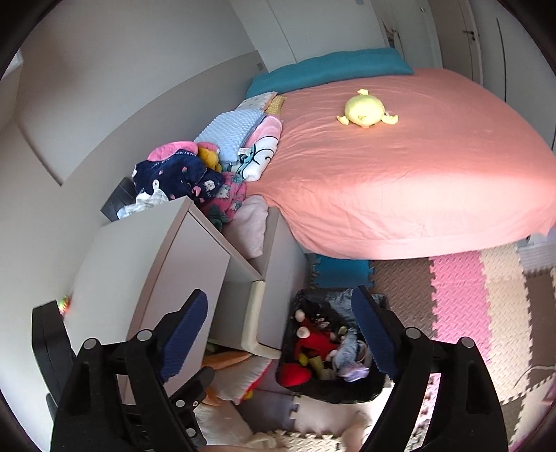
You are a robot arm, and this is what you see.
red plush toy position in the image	[312, 344]
